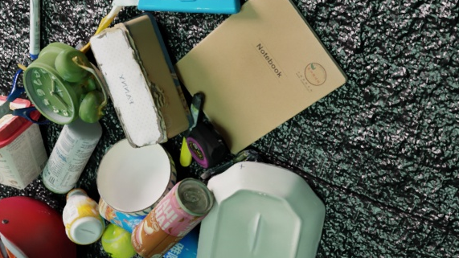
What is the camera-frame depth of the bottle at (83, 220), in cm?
119.4
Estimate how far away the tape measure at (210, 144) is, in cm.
99.2
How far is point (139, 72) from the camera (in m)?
0.966
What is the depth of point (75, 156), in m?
1.145
